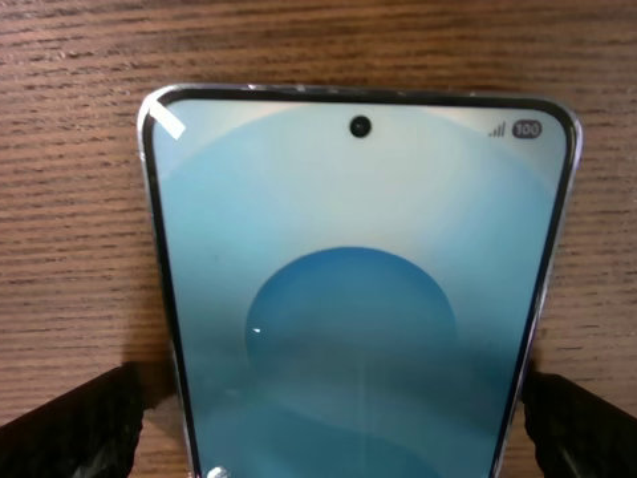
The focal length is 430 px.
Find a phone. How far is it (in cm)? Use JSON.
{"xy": [358, 205], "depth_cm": 8.0}
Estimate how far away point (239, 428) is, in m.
0.099
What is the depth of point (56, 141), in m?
0.078
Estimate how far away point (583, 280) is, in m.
0.093
